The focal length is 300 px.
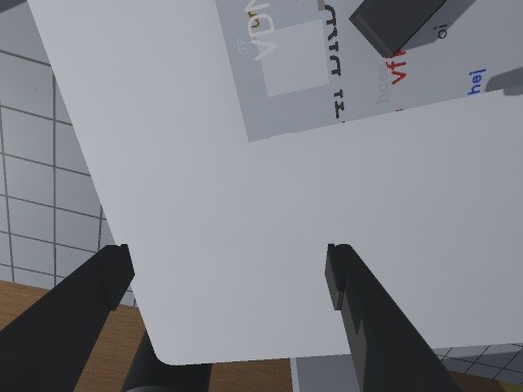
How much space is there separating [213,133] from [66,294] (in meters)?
0.138

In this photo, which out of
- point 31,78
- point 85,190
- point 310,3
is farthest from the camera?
point 85,190

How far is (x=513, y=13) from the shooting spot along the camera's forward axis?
0.163 m

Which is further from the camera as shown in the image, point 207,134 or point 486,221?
point 486,221

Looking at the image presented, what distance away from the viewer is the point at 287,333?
0.924 feet

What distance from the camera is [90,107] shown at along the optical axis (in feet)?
0.629

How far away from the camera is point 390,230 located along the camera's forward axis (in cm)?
23.3

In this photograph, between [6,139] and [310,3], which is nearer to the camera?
[310,3]

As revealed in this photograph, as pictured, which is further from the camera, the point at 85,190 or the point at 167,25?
the point at 85,190

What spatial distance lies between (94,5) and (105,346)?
5.703 ft

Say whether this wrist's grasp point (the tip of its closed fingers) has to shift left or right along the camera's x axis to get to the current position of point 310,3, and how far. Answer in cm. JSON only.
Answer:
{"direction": "right", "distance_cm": 3.8}

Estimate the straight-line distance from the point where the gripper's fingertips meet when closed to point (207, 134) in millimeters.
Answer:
111

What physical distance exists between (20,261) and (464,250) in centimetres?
35.6

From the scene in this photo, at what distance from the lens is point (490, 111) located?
0.637 ft

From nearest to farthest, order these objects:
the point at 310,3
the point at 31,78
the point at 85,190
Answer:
1. the point at 310,3
2. the point at 31,78
3. the point at 85,190

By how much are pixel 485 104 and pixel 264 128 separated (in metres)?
0.141

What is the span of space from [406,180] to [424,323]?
0.487 ft

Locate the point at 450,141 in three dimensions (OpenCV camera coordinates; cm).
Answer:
(12.6, -3.6, 20.3)

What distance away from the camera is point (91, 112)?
193mm

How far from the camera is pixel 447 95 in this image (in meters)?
0.181

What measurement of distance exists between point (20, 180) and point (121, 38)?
0.125m

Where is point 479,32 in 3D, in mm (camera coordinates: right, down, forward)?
(119, -90, 166)

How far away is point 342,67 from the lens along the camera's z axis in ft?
0.570

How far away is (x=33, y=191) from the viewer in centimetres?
21.8

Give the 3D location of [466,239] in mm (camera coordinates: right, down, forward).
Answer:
(160, 34, 237)

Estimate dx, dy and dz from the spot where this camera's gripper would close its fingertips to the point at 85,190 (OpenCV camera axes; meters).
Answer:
(-0.114, -0.027, 0.105)
